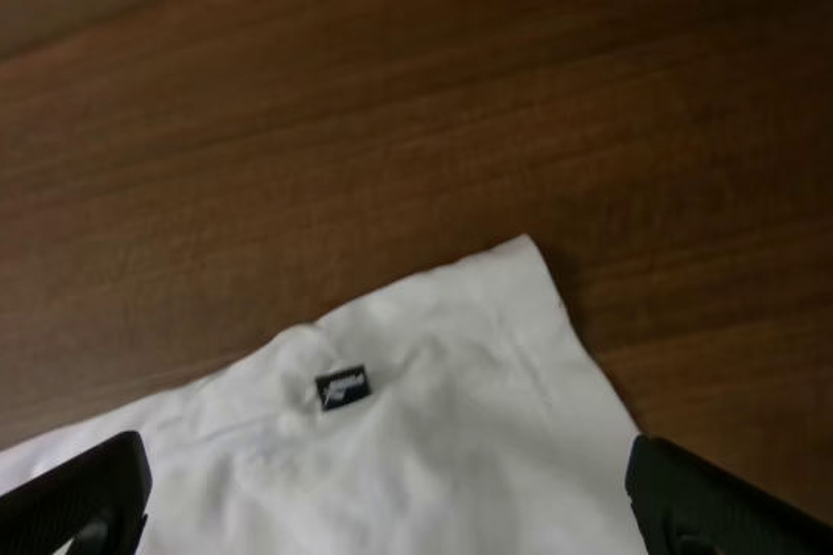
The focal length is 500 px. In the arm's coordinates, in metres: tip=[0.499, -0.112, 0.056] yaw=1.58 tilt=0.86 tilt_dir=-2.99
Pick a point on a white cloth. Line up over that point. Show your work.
White cloth: pixel (468, 463)
Spot straight below the gripper: (433, 475)
Error right in the image ≈ 0.011 m
Error up in the image ≈ 0.003 m
Image right, in the arm's axes = (cos(yaw), sin(yaw)) = (cos(1.58), sin(1.58)) = (-0.009, 1.000)
Image up, in the arm's axes = (-sin(yaw), cos(yaw)) = (-1.000, -0.009)
Move = error right * image right + error up * image up = 0.011 * (-0.009, 1.000) + 0.003 * (-1.000, -0.009) = (-0.003, 0.011) m
Target = tip + move = (0.499, -0.112) + (-0.003, 0.011) = (0.496, -0.101) m
Distance to move = sqrt((-0.003)^2 + 0.011^2) = 0.011 m
Lined up before the move (within 0.02 m)? 0.011 < 0.02, so yes
